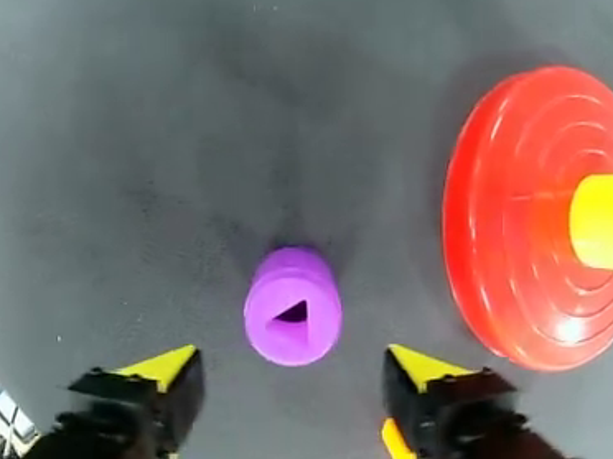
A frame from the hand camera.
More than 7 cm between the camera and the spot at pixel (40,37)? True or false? true
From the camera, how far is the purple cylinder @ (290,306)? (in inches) 4.0 in or so.
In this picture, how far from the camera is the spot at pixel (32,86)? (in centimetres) Depth: 14.1 cm.
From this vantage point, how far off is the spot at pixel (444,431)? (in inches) Somewhere near 2.6 in.
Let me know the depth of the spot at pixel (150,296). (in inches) Estimated at 6.0 in.
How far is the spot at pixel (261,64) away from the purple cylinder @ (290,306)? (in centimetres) About 10.9 cm, straight-line.
